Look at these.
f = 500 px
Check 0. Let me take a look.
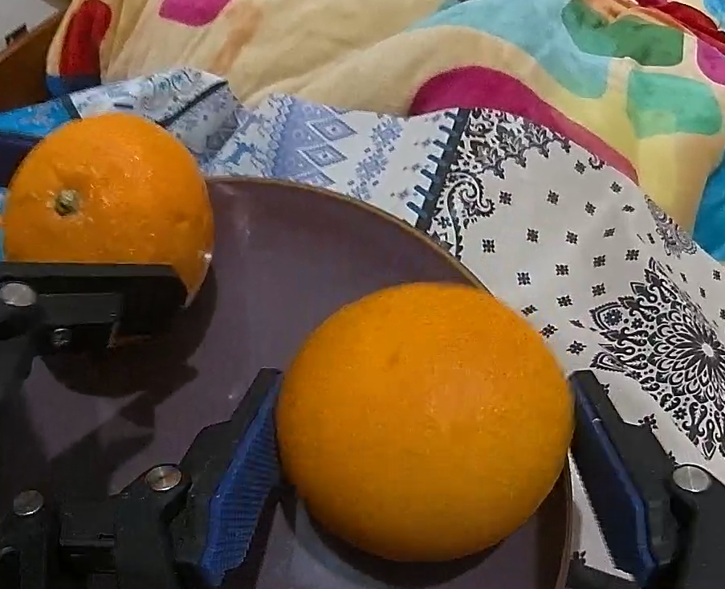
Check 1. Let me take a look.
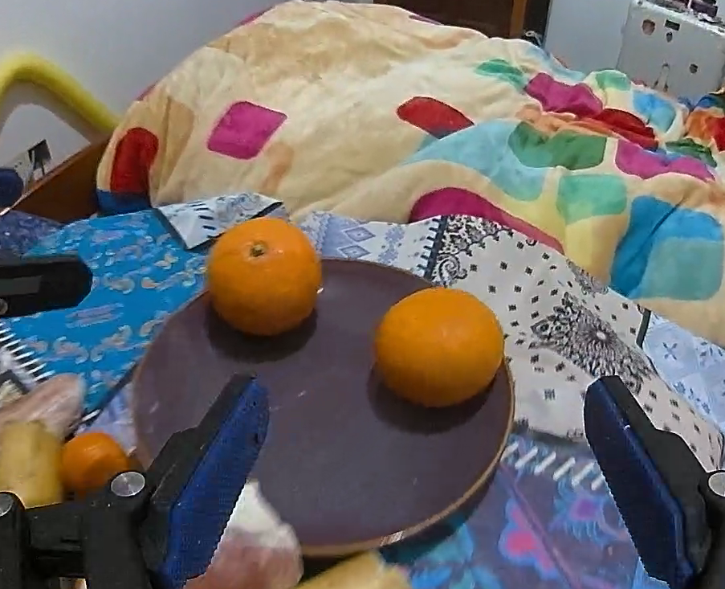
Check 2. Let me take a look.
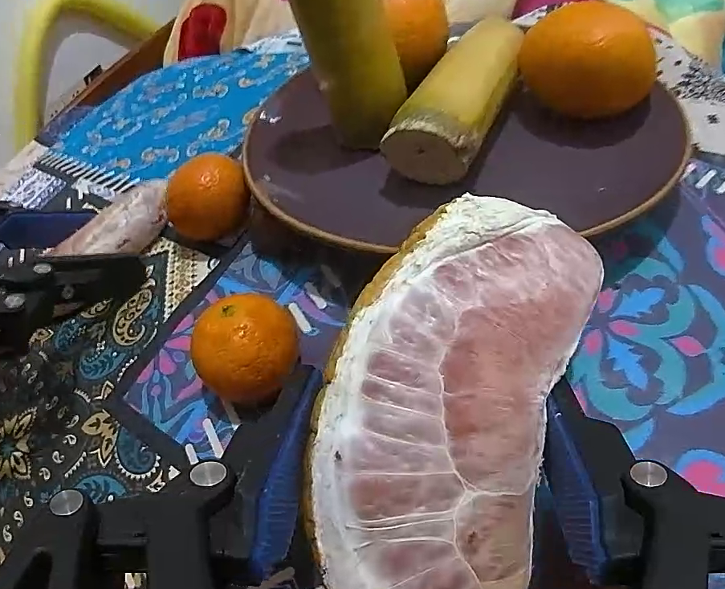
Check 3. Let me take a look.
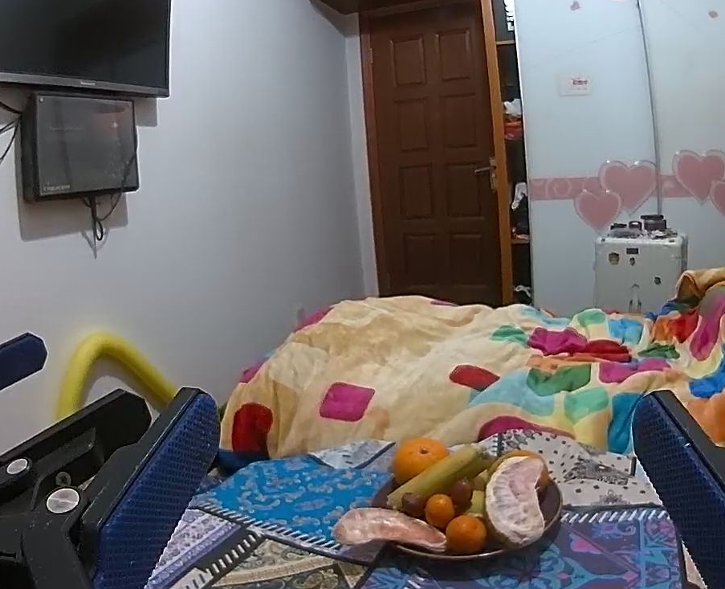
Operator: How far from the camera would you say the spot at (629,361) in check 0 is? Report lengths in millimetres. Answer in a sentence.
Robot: Its depth is about 176 mm.
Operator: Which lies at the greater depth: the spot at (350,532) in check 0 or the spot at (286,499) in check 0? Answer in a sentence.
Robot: That's the spot at (286,499) in check 0.
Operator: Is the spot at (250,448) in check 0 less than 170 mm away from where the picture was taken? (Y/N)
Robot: Y.
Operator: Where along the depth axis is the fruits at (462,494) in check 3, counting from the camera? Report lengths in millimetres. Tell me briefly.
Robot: Somewhere near 443 mm.
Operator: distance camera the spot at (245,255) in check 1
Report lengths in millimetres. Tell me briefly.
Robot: 263 mm.
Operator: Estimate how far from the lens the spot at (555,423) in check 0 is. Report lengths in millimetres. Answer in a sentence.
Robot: It's 90 mm away.
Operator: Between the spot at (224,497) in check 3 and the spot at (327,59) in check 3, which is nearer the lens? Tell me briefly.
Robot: The spot at (224,497) in check 3, I think.
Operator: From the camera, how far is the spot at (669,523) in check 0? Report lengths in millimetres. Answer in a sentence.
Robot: It's about 61 mm away.
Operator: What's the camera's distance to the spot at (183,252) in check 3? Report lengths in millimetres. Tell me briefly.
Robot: Roughly 1758 mm.
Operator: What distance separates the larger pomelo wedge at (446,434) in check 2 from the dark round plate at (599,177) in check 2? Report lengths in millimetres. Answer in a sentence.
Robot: It comes to 132 mm.
